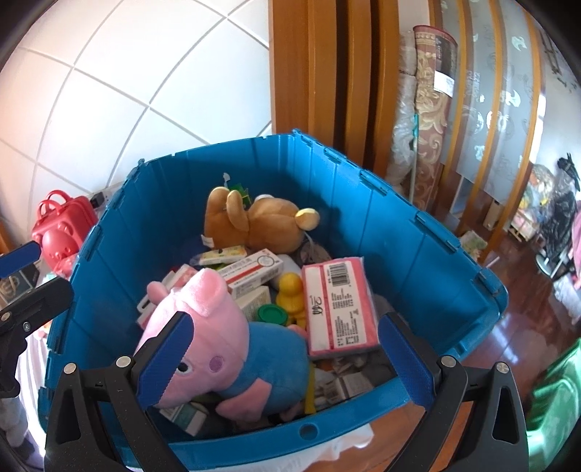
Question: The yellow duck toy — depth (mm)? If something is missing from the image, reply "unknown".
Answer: 297 millimeters.

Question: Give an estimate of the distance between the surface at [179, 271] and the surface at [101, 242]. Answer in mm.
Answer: 123 millimeters.

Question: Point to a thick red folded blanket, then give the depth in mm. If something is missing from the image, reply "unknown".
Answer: unknown

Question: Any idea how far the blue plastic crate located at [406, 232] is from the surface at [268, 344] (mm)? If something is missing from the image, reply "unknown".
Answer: 196 millimeters.

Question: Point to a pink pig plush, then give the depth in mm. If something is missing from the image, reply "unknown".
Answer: [218, 334], 150 millimeters

